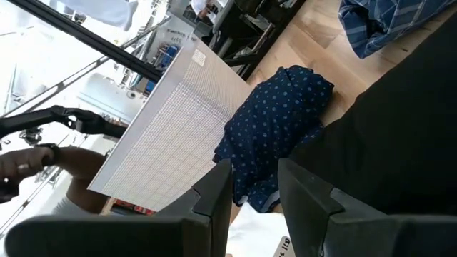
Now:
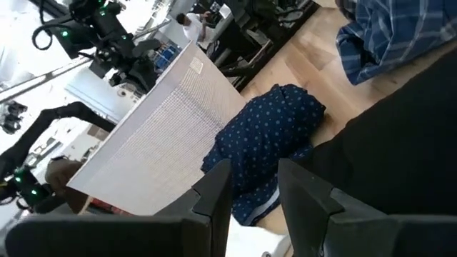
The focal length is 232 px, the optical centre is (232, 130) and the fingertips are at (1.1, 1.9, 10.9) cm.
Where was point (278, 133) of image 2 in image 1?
[286, 117]
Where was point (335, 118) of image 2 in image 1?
[344, 95]
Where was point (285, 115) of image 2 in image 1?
[292, 97]
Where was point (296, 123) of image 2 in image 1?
[304, 104]
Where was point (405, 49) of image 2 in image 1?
[414, 13]
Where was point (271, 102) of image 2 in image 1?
[277, 86]
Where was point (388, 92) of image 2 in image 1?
[397, 61]
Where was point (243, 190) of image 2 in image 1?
[257, 177]
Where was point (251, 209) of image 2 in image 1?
[267, 196]
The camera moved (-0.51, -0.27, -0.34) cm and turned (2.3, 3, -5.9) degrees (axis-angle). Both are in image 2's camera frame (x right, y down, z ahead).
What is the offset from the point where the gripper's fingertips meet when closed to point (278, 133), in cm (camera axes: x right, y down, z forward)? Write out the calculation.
Same point in image 1: (286, 117)
Lens distortion: small
Without the rotation = (286, 117) rotated by (-2.3, -3, 5.9) degrees = (274, 131)
Disparity in x = 274 - 278 = -4 px, too small to triangulate
Depth: about 31.3 cm
Right of the camera = (x - centre x) * depth / focal length = (278 - 232) * 31.3 / 232 = 6.2 cm
Down from the camera = (y - centre y) * depth / focal length = (133 - 130) * 31.3 / 232 = 0.4 cm
From the fingertips = (right, down, depth) - fingertips = (6.2, 0.4, 31.3) - (1.1, 1.9, 10.9) = (5.1, -1.5, 20.4) cm
Between the fingers? no
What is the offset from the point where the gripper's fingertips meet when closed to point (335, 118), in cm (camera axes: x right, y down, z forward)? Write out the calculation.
Same point in image 1: (344, 95)
Lens distortion: small
Without the rotation = (344, 95) rotated by (-2.3, -3, 5.9) degrees = (331, 116)
Disparity in x = 331 - 335 = -4 px, too small to triangulate
Depth: about 32.0 cm
Right of the camera = (x - centre x) * depth / focal length = (335 - 232) * 32.0 / 232 = 14.2 cm
Down from the camera = (y - centre y) * depth / focal length = (118 - 130) * 32.0 / 232 = -1.7 cm
From the fingertips = (right, down, depth) - fingertips = (14.2, -1.7, 32.0) - (1.1, 1.9, 10.9) = (13.1, -3.6, 21.1) cm
Between the fingers? no
